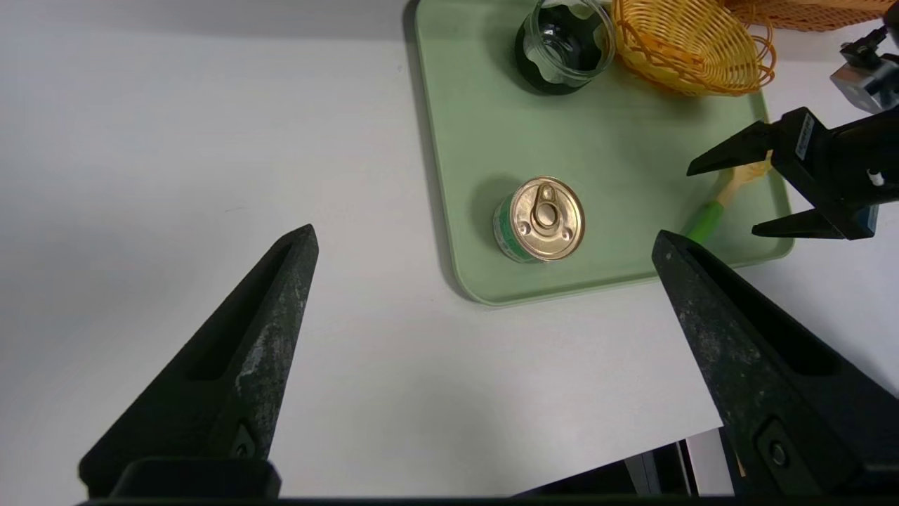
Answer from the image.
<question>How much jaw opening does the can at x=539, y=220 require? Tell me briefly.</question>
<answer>70 mm, roughly.</answer>
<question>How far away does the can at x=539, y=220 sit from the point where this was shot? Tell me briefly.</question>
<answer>Roughly 341 mm from the viewpoint.</answer>
